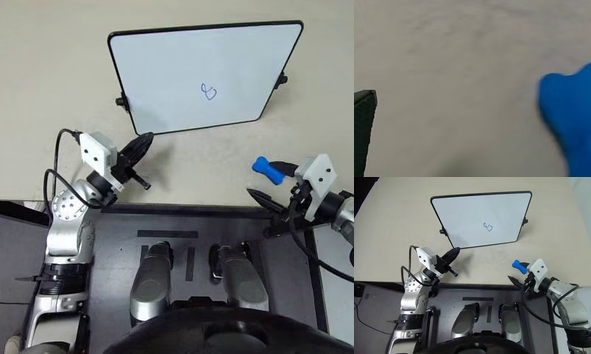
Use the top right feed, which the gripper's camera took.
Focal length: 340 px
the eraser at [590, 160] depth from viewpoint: 13.0 cm.
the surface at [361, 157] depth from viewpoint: 8.9 cm.
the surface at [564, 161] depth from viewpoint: 14.1 cm.
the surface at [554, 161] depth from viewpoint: 14.1 cm.
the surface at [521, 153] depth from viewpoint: 14.2 cm.
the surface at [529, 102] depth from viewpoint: 15.6 cm.
